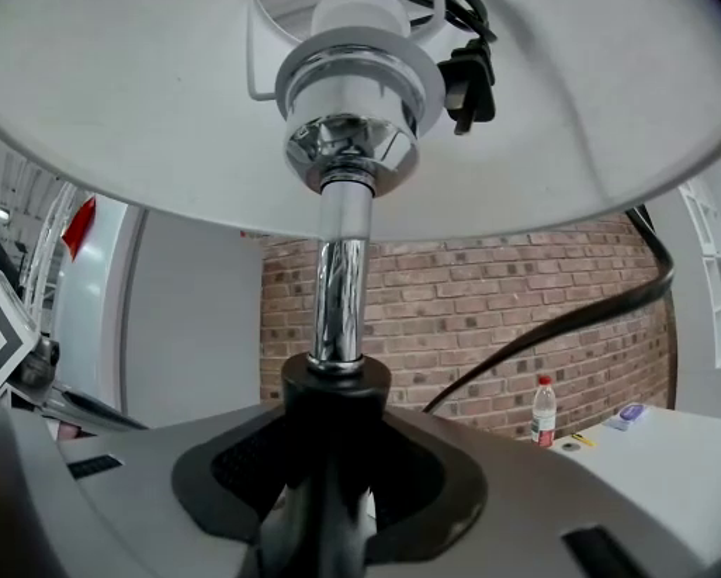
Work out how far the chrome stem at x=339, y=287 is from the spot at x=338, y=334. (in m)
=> About 0.016 m.
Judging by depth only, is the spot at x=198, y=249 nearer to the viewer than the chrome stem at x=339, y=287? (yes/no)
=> no
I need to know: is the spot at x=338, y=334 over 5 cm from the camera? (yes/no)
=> yes
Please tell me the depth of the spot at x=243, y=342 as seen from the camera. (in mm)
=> Maybe 605 mm.
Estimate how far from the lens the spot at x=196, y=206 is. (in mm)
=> It's 100 mm away.
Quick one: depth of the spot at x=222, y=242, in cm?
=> 53.7 cm from the camera.
